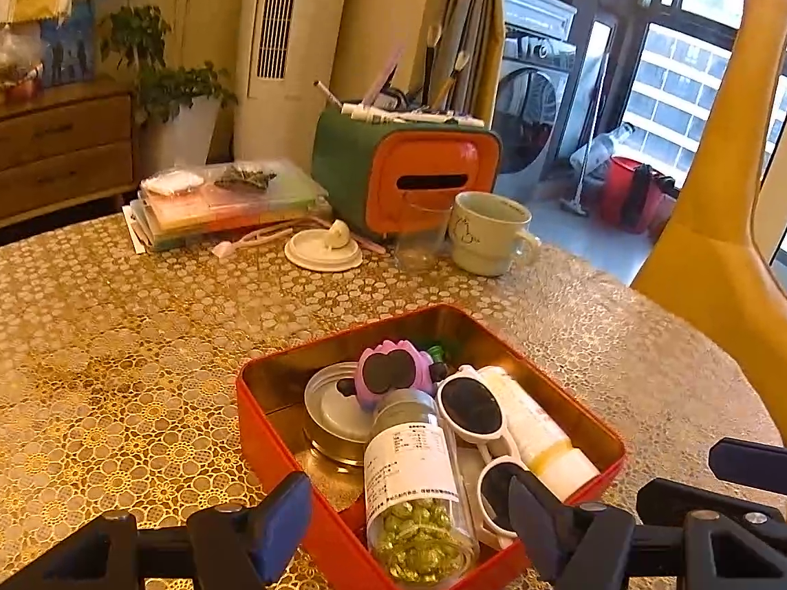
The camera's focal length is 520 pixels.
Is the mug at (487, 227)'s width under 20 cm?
Yes.
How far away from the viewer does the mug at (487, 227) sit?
53.4 cm.
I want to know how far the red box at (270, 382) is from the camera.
32.5 cm.
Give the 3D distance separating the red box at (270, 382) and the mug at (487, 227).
31.2 cm.
